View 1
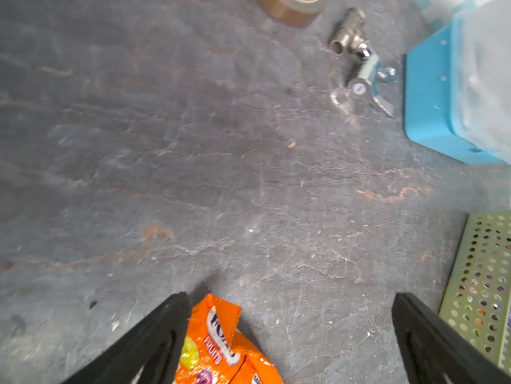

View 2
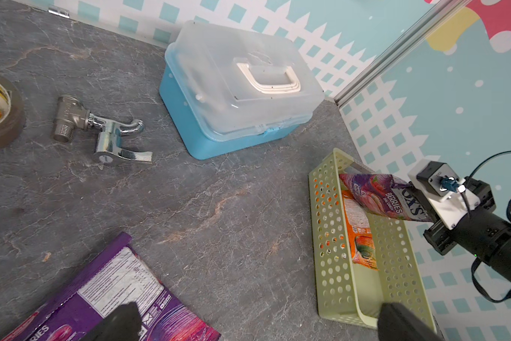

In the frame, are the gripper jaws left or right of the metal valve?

right

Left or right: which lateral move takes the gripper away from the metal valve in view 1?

left

